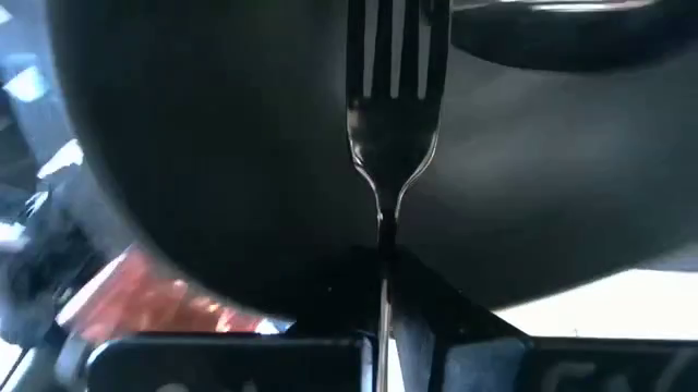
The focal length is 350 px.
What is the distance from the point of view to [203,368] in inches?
1.44

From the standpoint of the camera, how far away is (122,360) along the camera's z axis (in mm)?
37

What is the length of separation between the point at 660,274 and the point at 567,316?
110mm

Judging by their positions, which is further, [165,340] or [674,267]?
[674,267]

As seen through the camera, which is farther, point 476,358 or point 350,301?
point 350,301

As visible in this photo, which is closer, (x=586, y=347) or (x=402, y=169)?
(x=586, y=347)

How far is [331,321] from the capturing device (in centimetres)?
6.2

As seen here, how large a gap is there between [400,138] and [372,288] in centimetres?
4.4

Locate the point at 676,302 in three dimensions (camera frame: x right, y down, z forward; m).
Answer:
(0.192, 0.062, 0.207)

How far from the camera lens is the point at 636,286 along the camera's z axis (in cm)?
21.4

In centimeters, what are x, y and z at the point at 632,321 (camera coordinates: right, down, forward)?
(20.0, 8.8, 24.9)

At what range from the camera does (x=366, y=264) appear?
0.291 feet

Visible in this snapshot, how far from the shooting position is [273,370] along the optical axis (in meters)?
0.036

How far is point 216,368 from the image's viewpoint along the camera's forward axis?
0.120 feet

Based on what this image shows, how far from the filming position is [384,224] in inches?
4.01

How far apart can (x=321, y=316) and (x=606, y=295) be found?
0.254 metres

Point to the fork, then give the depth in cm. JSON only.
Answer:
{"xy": [393, 108], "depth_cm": 10.0}
